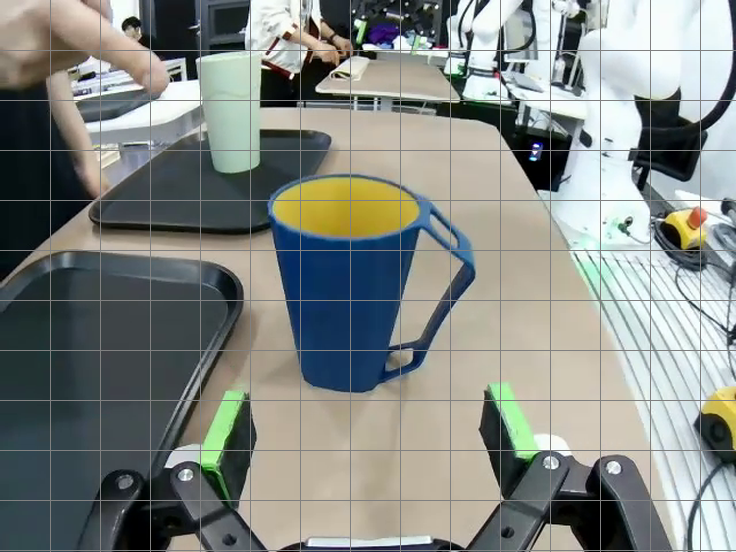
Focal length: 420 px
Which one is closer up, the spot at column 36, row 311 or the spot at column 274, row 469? The spot at column 274, row 469 is in front.
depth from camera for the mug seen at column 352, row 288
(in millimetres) The depth is 194 mm.
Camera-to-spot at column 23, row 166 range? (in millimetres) It's about 347 mm away.
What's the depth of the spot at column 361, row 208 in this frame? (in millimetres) Depth: 241 mm.
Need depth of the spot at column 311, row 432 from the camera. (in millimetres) Estimated at 224 mm.
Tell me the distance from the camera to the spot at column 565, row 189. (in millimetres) Somewhere near 745 mm.
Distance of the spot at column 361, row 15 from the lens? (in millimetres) The camera is 632 mm from the spot at column 361, row 15.
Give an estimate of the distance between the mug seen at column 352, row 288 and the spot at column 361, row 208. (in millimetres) It's about 66 mm.
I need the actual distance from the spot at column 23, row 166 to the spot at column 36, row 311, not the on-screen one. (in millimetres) Estimated: 202 mm.
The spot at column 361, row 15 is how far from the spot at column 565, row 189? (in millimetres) I'd say 505 mm.
